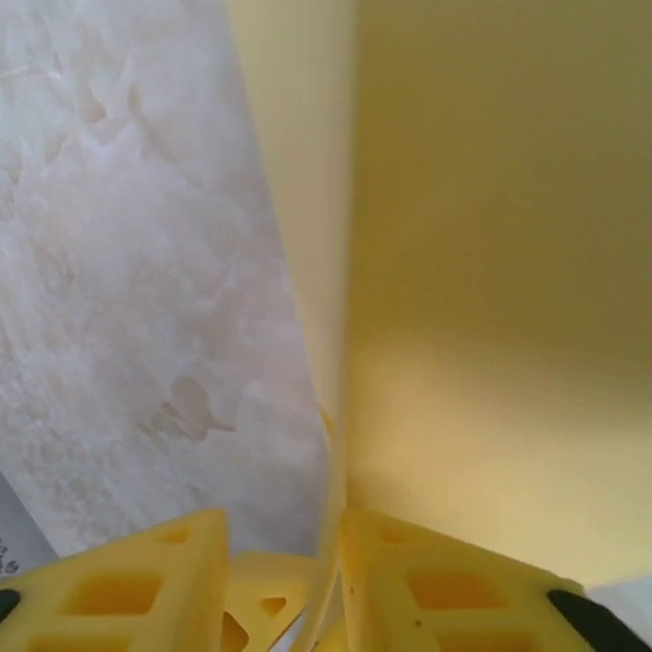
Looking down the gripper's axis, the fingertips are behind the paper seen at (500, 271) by 0.020 metres.
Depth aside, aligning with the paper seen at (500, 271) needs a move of 0.038 metres right and 0.041 metres up.
